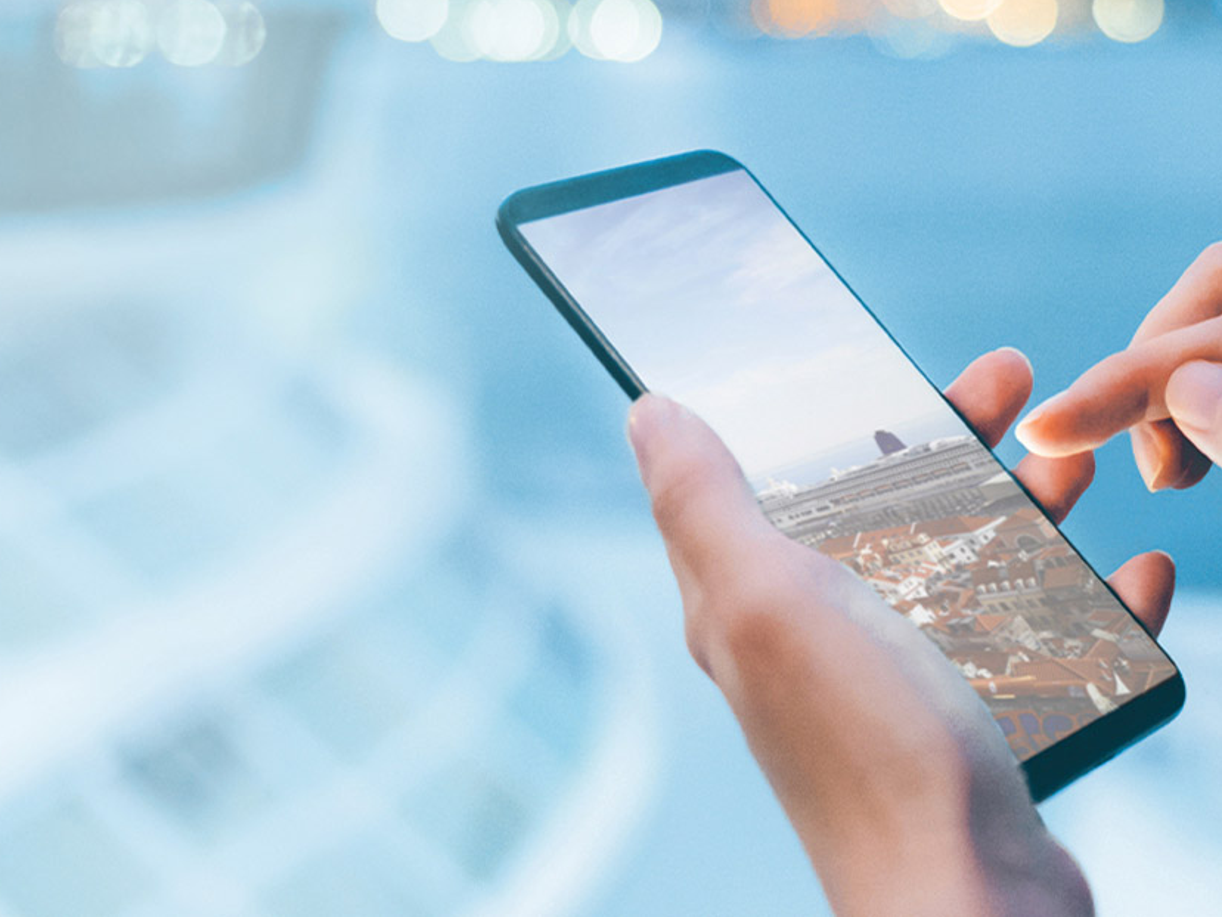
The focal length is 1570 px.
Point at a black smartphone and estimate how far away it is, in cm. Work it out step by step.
Location: (843, 443)
Edges: (563, 182), (1148, 731)
Size in the image = sqrt((1148 - 563)^2 + (731 - 182)^2) = 802 px
True size ≈ 14.5 cm
Distance = focal length * true size / size in the image = 1570 * 14.5 / 802 = 28.4 cm
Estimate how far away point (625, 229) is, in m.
0.291
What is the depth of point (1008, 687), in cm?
25.9
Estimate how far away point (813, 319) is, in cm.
29.8
